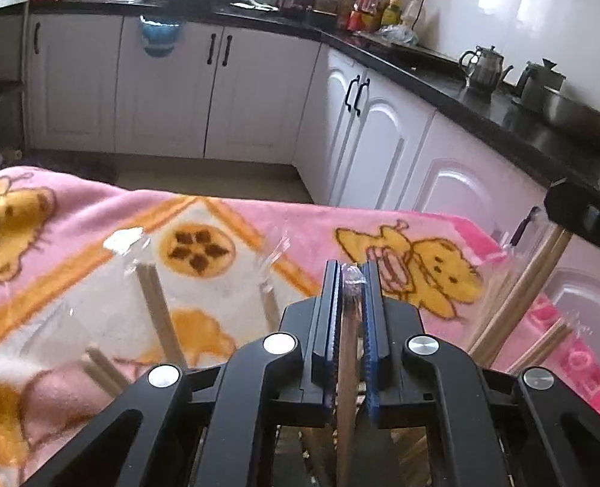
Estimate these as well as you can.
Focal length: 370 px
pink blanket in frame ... Yes.
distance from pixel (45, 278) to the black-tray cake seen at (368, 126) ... No black-tray cake in view.
